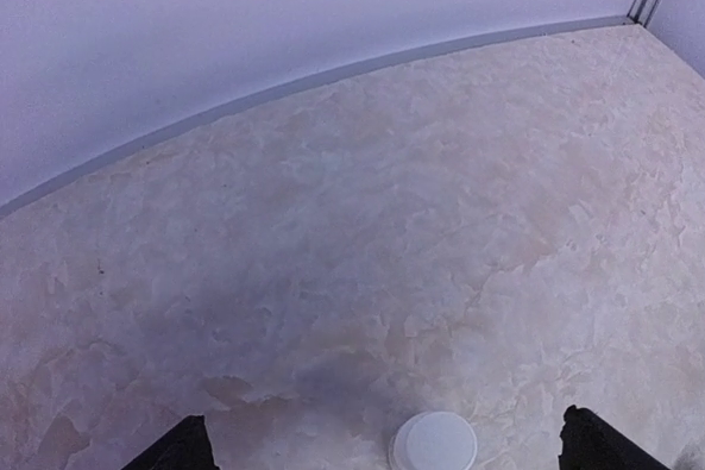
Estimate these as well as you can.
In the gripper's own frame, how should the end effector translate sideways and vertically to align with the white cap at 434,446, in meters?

0.019 to the right / 0.051 down

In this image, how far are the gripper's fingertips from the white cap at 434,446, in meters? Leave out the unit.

0.063

